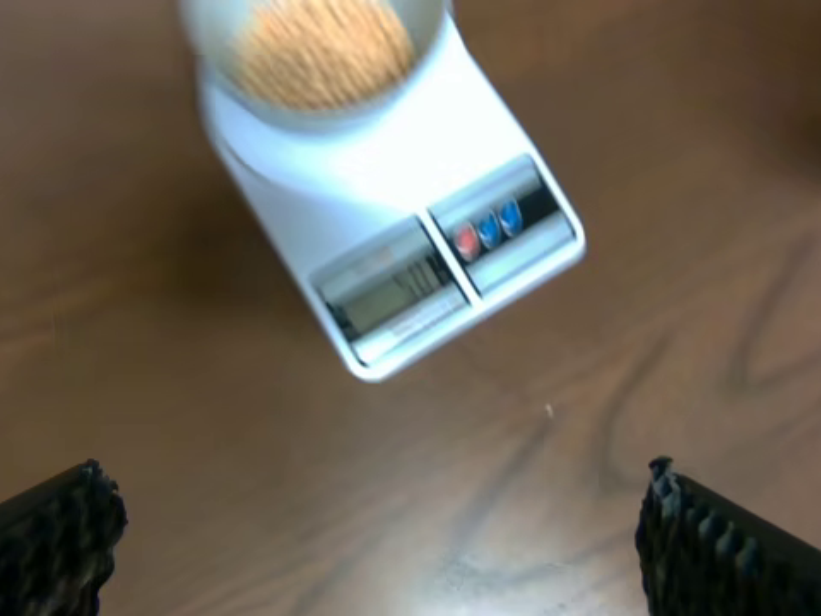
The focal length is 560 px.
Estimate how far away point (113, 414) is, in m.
0.29
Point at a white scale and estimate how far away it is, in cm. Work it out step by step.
Pixel: (411, 207)
Opposite edges: (271, 242), (503, 103)
Span in pixels = √((503 − 271)² + (242 − 103)²) = 270 px
True span ≈ 15.3 cm
Distance from the camera = focal length × true span ÷ span in pixels = 560 × 15.3 ÷ 270 = 31.7 cm
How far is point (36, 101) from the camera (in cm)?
32.6
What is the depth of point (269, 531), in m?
0.28
